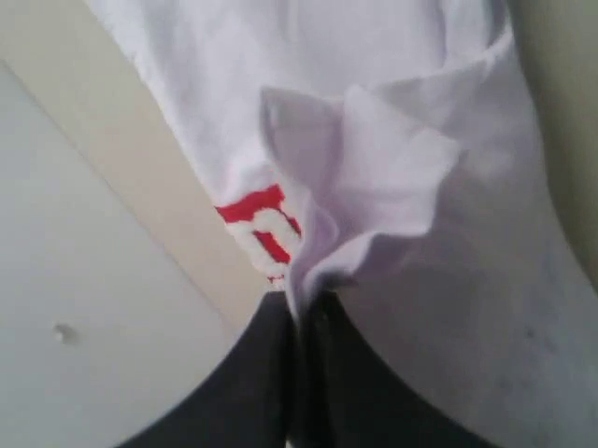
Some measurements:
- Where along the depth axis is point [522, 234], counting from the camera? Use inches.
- Looks like 5.7 in.
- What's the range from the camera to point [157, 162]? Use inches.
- 14.3 in from the camera.
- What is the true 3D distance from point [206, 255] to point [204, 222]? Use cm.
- Around 5.2 cm.
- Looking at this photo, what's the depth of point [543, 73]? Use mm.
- It's about 155 mm away.
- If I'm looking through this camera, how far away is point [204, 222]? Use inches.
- It's 15.1 in away.
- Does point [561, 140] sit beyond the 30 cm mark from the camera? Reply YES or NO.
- NO
